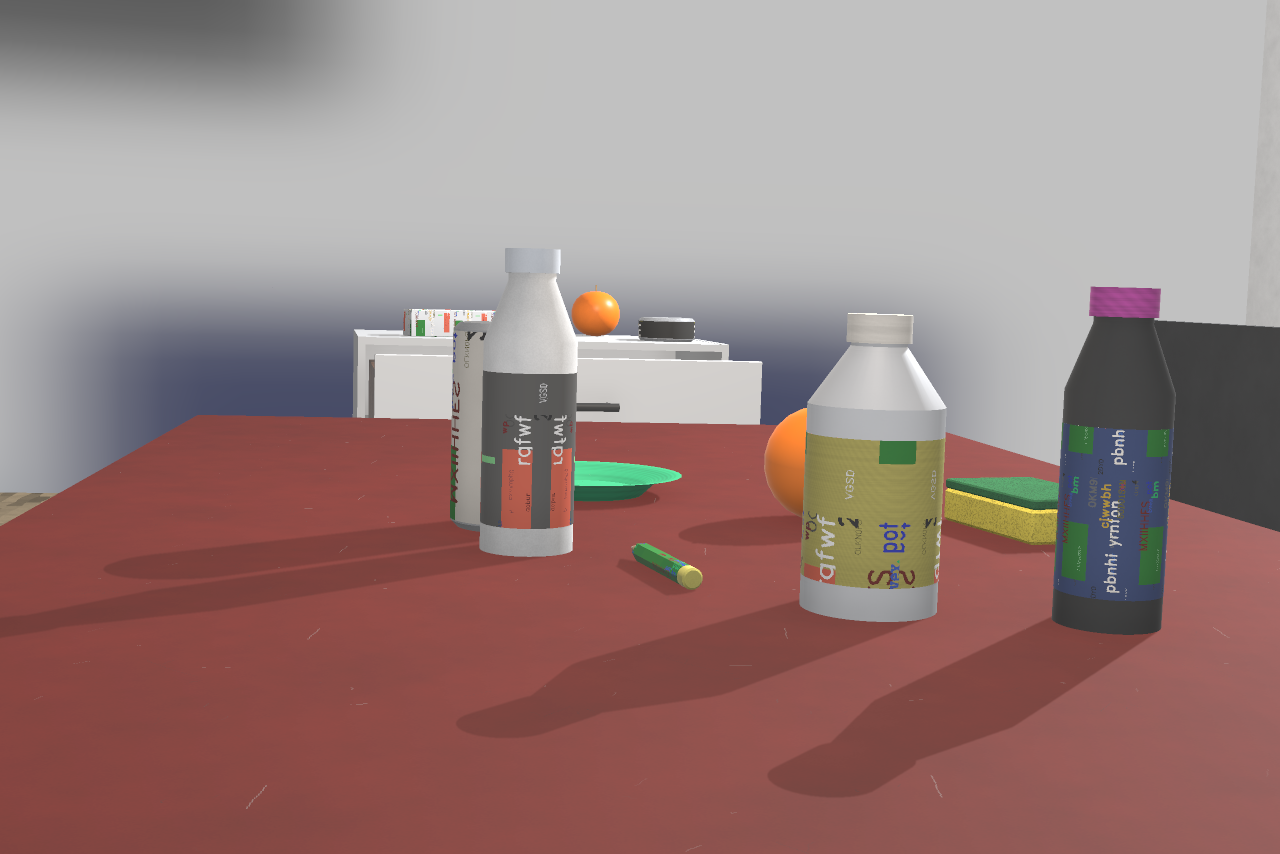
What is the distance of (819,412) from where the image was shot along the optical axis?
2.248 ft

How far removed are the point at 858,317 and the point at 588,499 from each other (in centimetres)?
37.7

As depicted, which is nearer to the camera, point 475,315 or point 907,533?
point 907,533

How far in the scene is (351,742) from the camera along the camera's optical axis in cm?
47.9

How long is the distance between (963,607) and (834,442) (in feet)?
0.354

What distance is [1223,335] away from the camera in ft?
4.857

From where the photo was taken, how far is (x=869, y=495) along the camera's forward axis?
0.672m

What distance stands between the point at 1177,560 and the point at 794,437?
0.771 ft

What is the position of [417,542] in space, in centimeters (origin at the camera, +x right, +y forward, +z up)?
(-12.4, 84.6, -6.5)

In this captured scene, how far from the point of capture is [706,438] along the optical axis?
4.848ft

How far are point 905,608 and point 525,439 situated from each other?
23.3cm

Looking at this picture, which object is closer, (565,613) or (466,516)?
(565,613)

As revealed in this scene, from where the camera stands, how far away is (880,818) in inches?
16.69

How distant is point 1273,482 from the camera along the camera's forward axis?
1388mm

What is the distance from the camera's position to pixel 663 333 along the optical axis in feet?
7.375

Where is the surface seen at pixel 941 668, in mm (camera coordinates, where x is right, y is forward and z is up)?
(119, 596, -95)

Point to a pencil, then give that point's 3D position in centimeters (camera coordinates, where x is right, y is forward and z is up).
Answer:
(667, 565), at (1.4, 75.7, -6.9)

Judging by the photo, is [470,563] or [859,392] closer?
[859,392]
